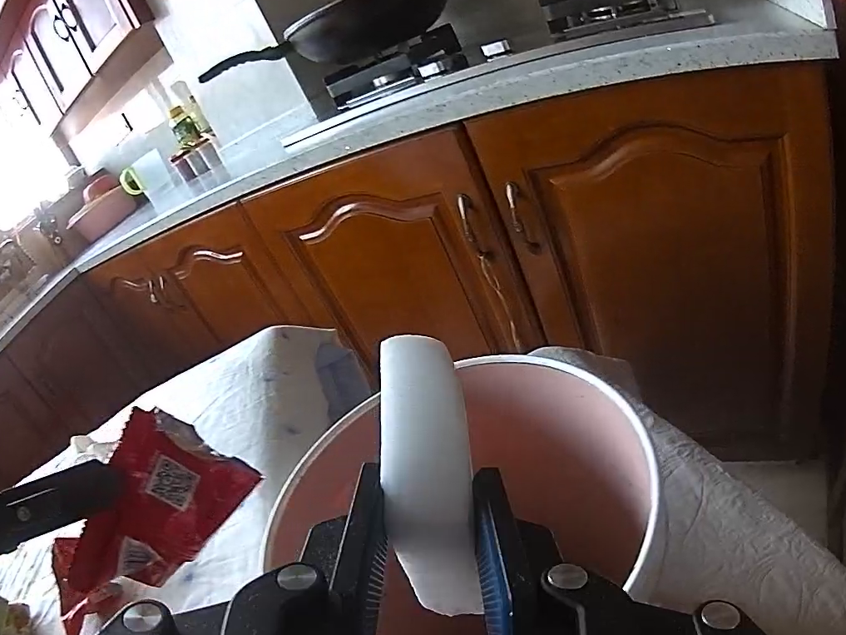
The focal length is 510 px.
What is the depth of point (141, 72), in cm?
141.8
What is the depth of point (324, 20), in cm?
73.3
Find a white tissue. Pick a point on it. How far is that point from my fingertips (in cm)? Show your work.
Where the fingertips would meet: at (428, 488), depth: about 12.9 cm
White tissue: at (425, 435), depth: about 12.0 cm
Forward = object depth - fingertip depth = 12.0 - 12.9 = -0.9 cm
Right of the fingertips: about -0.1 cm
Down from the fingertips: about -1.6 cm
Total distance = sqrt(forward^2 + right^2 + down^2) = sqrt((-0.9)^2 + (-0.1)^2 + (-1.6)^2) = 1.8 cm
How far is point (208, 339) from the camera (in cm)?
124.3
